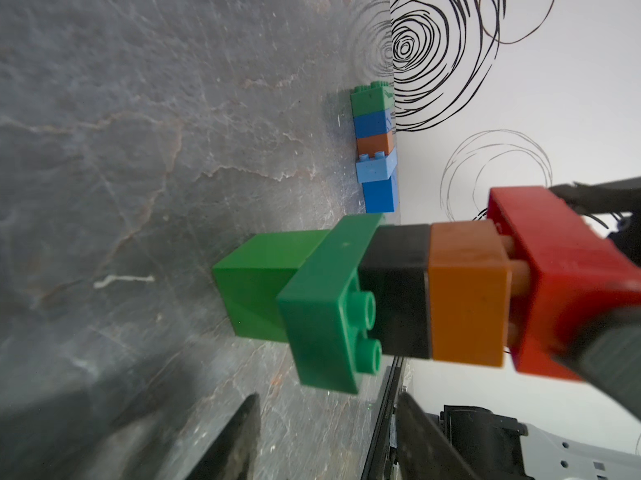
how long the orange brick seen at (468, 298) is?

0.041 m.

Which is closer: the small green brick seen at (255, 289), the green oblong brick seen at (319, 307)?

The green oblong brick.

Need depth of the black brick seen at (396, 289) from the camera.

0.078 m.

